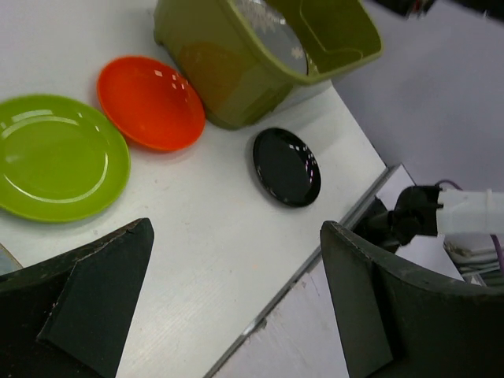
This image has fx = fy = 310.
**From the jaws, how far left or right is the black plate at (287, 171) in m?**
right by 0.076 metres

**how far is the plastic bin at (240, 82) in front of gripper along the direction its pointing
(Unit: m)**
0.285 metres

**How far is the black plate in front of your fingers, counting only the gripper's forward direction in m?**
0.292 metres

